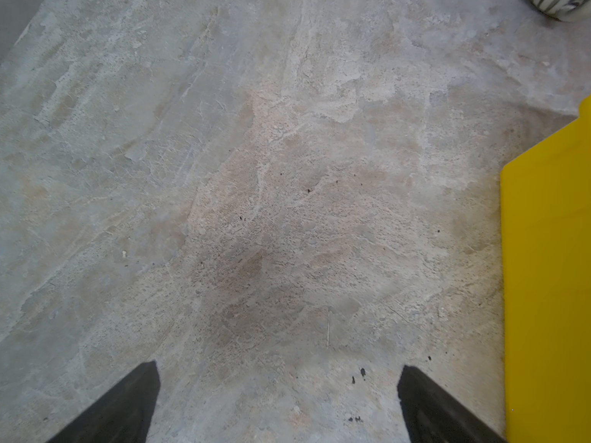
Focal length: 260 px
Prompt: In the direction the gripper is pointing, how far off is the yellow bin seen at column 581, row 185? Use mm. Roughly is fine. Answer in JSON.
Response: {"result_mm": 81}

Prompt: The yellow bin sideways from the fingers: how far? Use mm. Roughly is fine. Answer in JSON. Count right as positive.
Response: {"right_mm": 175}

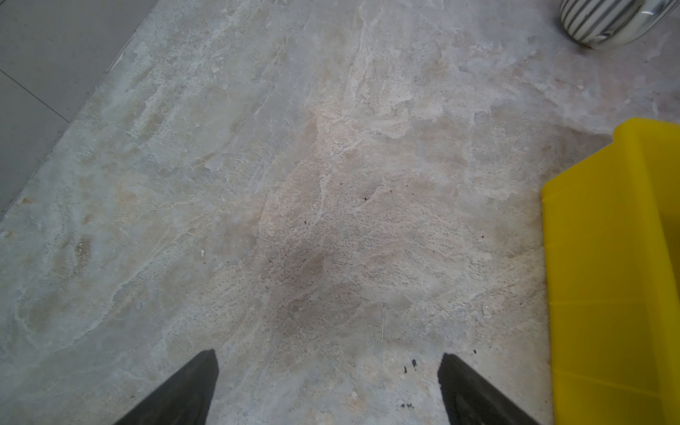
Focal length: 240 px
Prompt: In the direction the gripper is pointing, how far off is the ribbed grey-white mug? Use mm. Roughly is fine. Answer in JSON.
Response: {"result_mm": 252}

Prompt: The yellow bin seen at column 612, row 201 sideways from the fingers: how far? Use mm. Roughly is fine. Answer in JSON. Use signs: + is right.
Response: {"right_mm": 186}

